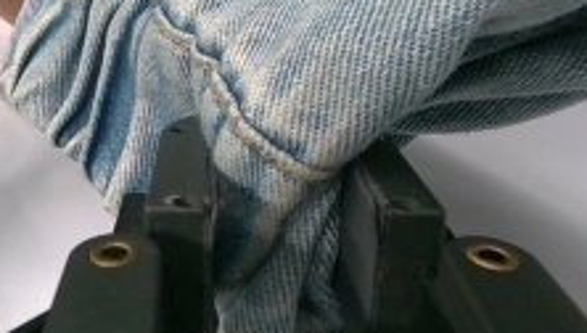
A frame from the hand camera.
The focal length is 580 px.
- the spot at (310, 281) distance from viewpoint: 10cm
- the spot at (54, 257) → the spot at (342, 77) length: 27cm
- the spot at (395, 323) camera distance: 8cm
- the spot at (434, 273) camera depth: 8cm
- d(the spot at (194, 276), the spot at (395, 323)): 3cm
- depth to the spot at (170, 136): 10cm
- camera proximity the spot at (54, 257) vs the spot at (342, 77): The spot at (342, 77)
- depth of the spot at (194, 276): 8cm
